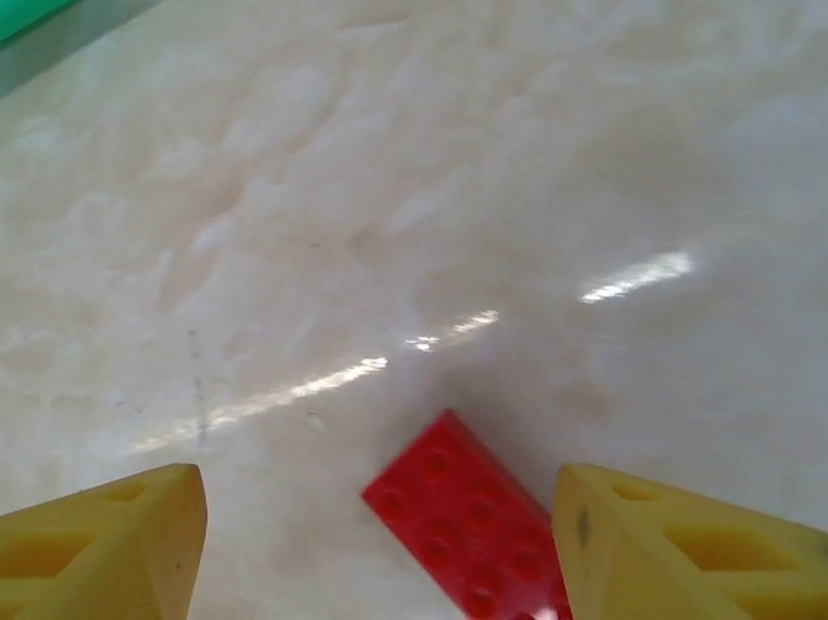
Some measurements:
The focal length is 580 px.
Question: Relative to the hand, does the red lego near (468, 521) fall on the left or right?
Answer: Should be right.

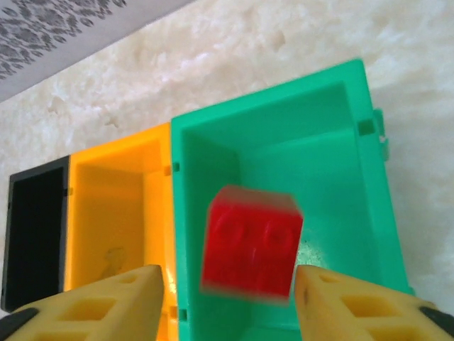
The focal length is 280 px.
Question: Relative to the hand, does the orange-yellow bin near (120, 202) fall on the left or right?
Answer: Should be left.

